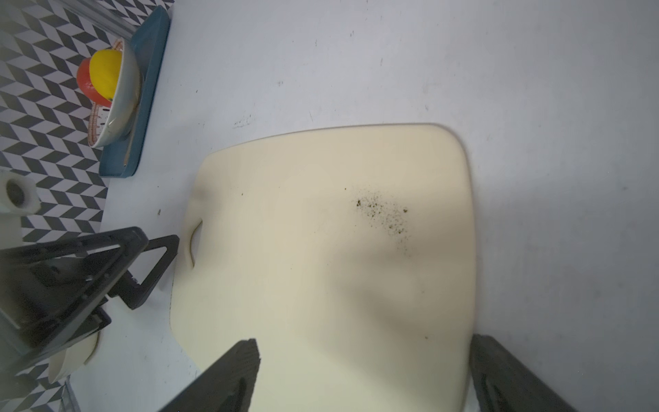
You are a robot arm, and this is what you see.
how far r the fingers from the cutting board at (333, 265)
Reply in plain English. The cutting board at (333, 265) is located 4.7 cm from the end effector's fingertips.
